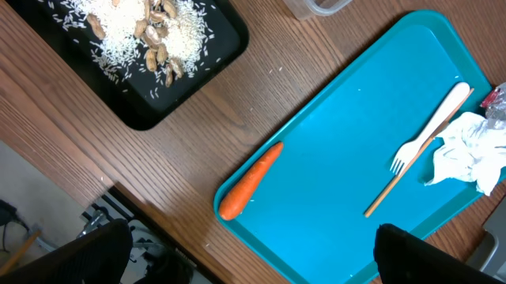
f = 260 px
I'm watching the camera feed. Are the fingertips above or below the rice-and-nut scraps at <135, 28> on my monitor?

below

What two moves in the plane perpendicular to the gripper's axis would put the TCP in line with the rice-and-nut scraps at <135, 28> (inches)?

5.6 inches to the left; 2.4 inches up

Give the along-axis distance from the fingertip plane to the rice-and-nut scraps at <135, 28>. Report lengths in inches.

10.5 inches

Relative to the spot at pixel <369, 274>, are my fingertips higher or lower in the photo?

higher

